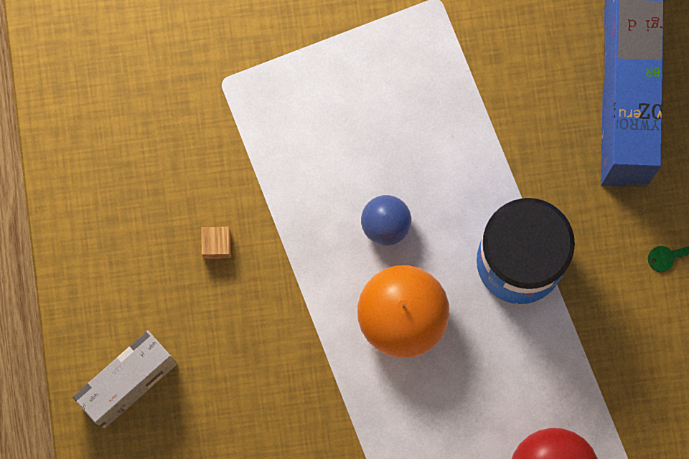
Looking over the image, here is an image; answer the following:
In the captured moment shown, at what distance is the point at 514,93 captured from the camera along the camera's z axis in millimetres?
1930

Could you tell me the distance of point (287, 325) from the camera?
1901 mm

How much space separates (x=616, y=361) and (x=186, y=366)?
36.3 cm

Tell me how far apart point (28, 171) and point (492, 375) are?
1.423ft

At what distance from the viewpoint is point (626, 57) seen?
6.012ft

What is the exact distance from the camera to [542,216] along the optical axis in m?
1.801

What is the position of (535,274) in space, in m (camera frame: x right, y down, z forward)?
(0.152, 0.036, 1.794)

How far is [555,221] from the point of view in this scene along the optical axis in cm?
180.1

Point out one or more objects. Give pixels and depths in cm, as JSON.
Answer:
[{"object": "key", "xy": [665, 257], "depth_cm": 190.4}, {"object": "can", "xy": [525, 250], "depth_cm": 179.7}]

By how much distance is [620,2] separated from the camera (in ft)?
6.036

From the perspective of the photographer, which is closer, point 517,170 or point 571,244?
point 571,244

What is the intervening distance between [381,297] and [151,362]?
19.5 centimetres

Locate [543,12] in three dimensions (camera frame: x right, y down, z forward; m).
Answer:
(0.172, -0.188, 1.941)

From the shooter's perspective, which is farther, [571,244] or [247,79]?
[247,79]

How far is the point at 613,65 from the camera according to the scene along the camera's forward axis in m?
1.841

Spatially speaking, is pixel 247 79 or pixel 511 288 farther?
pixel 247 79

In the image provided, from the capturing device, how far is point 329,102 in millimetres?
1930

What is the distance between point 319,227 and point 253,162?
80 mm
